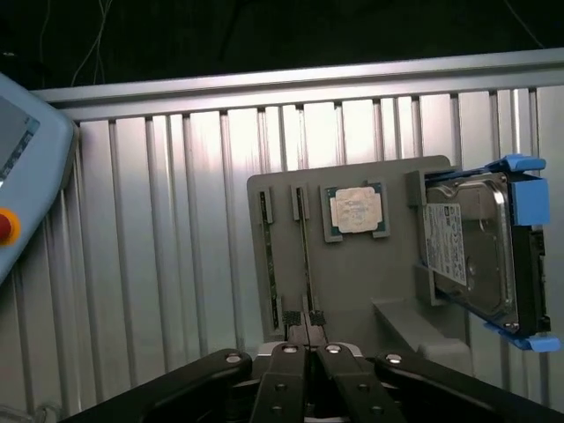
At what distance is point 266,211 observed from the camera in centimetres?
33.3

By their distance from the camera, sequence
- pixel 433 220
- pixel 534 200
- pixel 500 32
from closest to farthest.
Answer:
pixel 534 200
pixel 433 220
pixel 500 32

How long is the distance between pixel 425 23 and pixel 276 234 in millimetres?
1122

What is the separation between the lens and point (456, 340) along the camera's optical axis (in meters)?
0.226

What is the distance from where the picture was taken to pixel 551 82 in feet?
1.146

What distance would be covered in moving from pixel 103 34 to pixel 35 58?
0.264 meters

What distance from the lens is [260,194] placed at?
1.091 feet

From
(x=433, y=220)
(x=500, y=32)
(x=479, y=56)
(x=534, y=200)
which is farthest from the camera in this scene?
(x=500, y=32)

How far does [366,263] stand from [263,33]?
103.3 centimetres

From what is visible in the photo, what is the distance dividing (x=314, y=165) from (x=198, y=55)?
3.231 ft

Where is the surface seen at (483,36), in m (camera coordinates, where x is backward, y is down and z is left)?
(-1.135, -0.594, -0.669)

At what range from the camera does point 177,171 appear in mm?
364

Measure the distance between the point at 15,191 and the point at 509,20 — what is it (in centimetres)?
143.6

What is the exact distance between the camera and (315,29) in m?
1.133

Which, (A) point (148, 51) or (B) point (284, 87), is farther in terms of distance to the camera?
(A) point (148, 51)

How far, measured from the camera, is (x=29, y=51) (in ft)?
4.000

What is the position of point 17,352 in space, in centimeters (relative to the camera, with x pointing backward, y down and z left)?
(-37.5, 15.0, 28.8)

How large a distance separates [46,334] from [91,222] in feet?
0.436

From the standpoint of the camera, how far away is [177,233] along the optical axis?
1.200 ft

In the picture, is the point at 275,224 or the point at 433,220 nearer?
the point at 433,220

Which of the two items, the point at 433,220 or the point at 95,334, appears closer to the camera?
the point at 433,220

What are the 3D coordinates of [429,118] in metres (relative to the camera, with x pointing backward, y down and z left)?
(-0.354, -0.100, -0.153)

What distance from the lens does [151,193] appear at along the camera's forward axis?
36.6 cm
